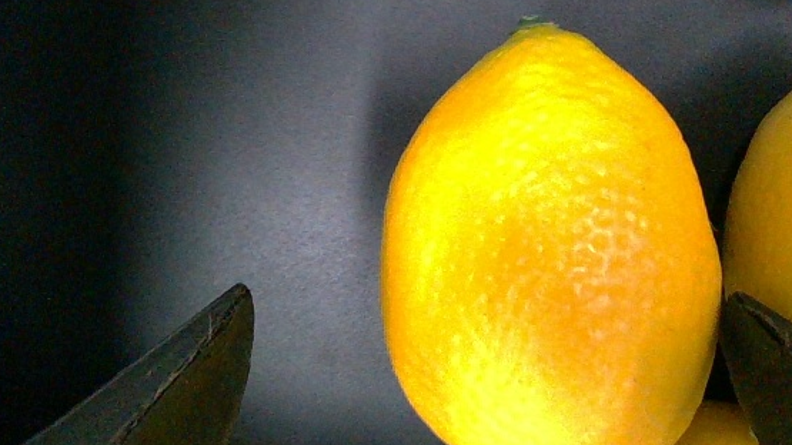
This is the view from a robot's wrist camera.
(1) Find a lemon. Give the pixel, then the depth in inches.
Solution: column 554, row 247, 3.2 in
